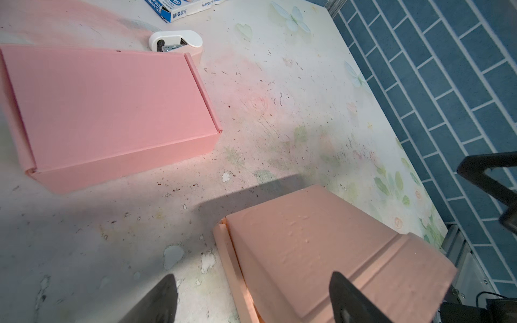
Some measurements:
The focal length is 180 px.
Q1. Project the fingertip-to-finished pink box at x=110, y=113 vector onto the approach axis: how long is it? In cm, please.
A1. 10.3 cm

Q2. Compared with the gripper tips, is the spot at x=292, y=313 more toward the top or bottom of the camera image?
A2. bottom

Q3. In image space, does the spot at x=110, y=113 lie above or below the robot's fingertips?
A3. above

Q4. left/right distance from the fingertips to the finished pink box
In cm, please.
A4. left by 12.0 cm

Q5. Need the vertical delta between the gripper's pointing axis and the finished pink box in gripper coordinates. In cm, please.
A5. up by 6.3 cm

